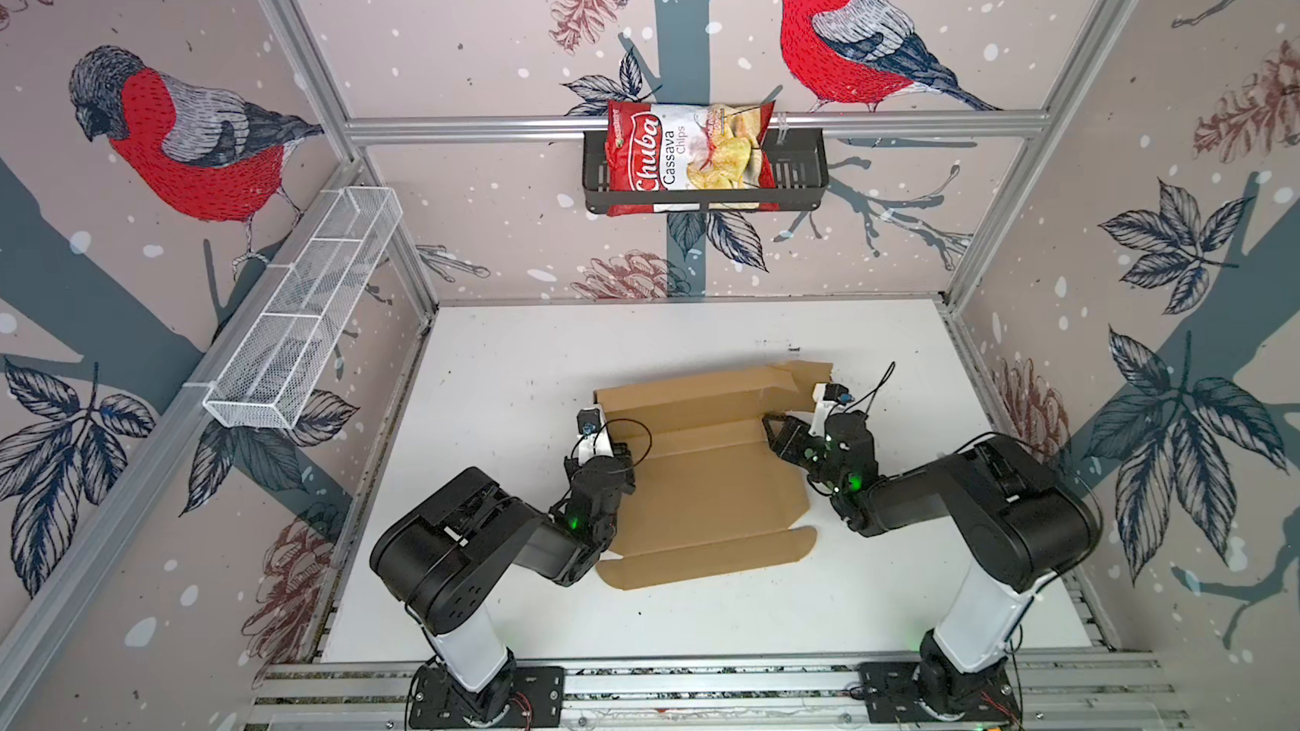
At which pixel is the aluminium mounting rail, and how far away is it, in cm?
(700, 694), 76.1 cm
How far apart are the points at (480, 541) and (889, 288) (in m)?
1.071
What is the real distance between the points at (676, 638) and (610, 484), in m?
0.280
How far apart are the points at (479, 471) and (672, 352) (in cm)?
62.3
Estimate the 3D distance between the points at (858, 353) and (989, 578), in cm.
65.8
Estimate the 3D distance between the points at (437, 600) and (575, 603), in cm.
42.5
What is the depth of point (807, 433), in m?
0.875
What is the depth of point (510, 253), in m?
1.179
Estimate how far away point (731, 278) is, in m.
1.234
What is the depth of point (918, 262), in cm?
121.2
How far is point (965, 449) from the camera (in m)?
0.580
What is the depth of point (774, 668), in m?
0.782
